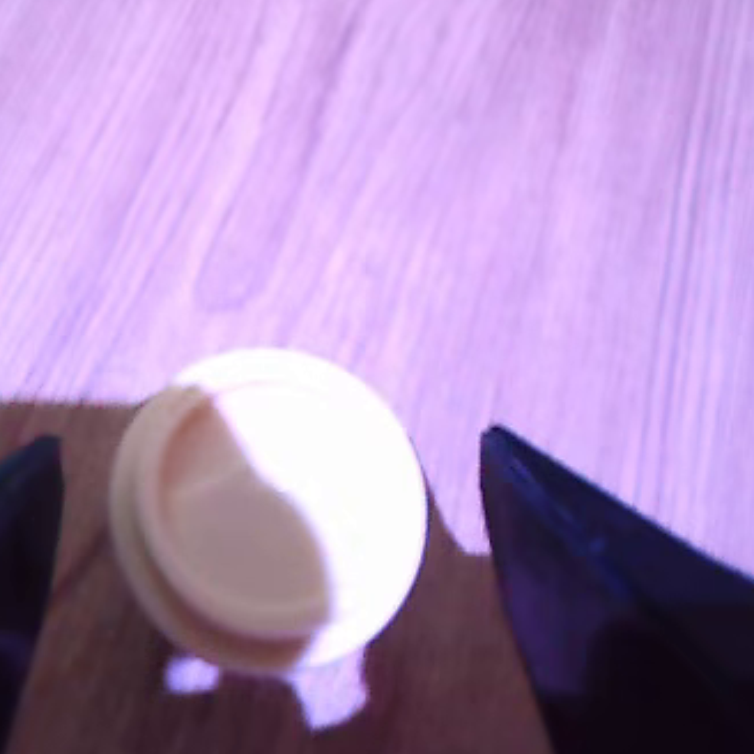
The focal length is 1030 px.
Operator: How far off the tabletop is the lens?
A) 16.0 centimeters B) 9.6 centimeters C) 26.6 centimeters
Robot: A
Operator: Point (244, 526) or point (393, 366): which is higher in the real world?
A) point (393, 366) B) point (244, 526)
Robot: B
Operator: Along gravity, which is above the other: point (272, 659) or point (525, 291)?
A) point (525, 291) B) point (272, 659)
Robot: B
